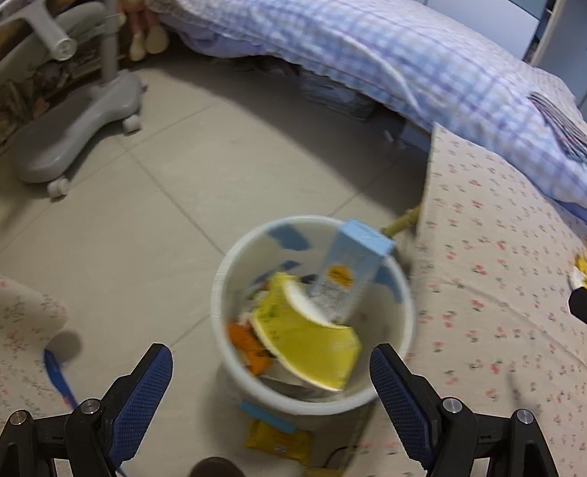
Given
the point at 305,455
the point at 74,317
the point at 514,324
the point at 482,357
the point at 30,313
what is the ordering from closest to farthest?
the point at 482,357 < the point at 514,324 < the point at 30,313 < the point at 305,455 < the point at 74,317

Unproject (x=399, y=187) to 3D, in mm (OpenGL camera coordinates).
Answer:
(302, 150, -772)

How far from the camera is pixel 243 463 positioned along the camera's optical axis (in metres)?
0.376

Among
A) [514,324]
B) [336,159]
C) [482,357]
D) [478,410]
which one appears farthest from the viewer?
[336,159]

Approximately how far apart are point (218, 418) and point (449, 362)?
39.9cm

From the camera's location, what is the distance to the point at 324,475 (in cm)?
32.4

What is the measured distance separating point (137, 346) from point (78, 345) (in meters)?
0.148

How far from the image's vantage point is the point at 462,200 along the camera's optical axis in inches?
13.05

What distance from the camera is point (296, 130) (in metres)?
0.848

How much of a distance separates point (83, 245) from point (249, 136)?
1.806 ft

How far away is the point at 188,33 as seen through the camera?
2.917ft

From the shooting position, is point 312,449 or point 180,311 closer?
point 312,449

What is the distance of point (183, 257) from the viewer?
57.8 cm

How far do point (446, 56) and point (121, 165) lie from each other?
0.874 meters

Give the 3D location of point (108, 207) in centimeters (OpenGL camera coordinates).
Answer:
(-47.1, 9.2, -62.3)

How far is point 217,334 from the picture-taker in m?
0.209

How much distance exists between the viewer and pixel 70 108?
697 millimetres

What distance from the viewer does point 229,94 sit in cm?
93.7

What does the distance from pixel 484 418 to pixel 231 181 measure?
0.712 meters

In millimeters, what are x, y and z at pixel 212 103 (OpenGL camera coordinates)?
(-273, 485, -900)

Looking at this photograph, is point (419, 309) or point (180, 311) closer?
point (419, 309)

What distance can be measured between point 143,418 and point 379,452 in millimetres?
199

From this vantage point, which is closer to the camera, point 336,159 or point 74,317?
point 74,317
